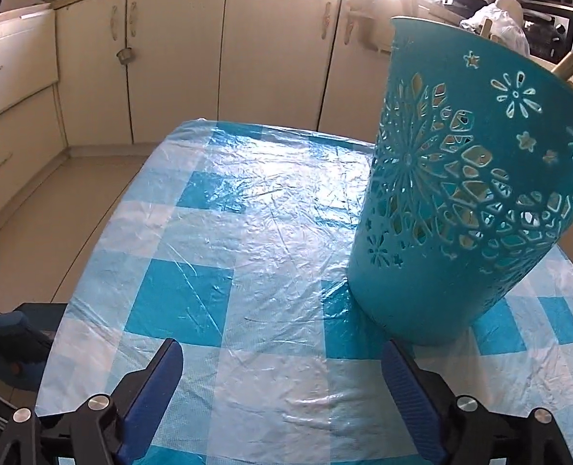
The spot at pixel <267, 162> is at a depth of 29 cm.
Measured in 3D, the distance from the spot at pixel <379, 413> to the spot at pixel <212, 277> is 12 cm.
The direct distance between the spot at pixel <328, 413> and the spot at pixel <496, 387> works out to 12 cm.
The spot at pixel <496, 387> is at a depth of 14 cm.
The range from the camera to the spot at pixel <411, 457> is 10 cm.
